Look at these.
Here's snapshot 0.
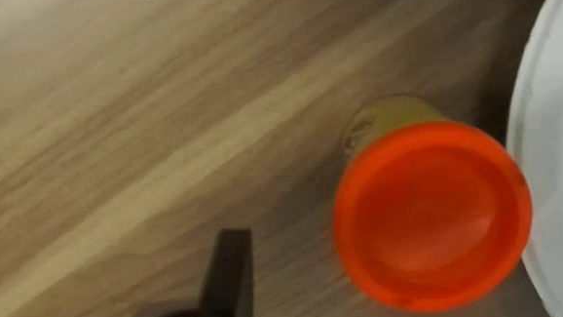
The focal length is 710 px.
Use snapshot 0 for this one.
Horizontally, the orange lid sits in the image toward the right.
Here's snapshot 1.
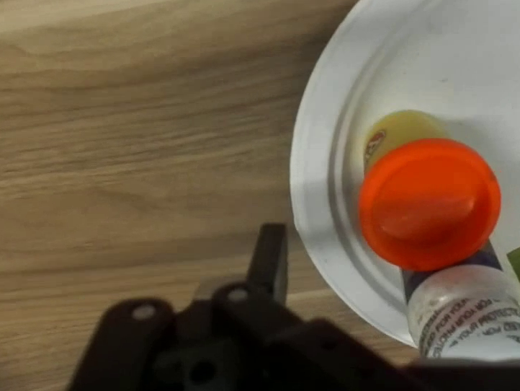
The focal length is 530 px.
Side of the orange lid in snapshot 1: right.
